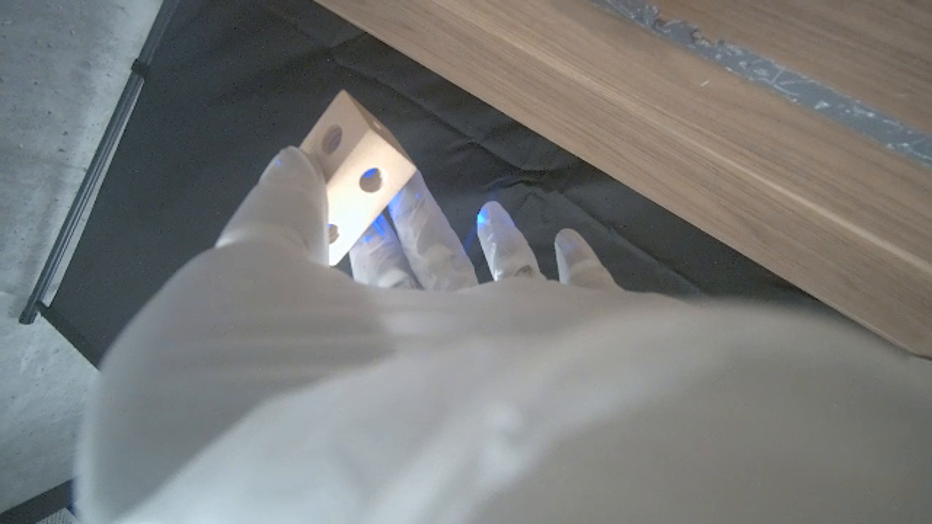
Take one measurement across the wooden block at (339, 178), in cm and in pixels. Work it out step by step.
Actual span ~ 3.8 cm
Edges: (300, 145), (379, 212)
Span in the image = sqrt((379 - 300)**2 + (212 - 145)**2) = 104 px
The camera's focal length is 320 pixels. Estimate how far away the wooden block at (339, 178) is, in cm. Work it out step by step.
Depth = focal length * actual span / span in the image = 320 * 3.8 / 104 = 11.7 cm
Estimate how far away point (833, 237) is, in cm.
29.1
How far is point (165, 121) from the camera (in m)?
0.63
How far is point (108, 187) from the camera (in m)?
0.67
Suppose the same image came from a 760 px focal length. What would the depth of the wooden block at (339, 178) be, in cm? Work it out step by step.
Depth = focal length * actual span / span in the image = 760 * 3.8 / 104 = 27.8 cm
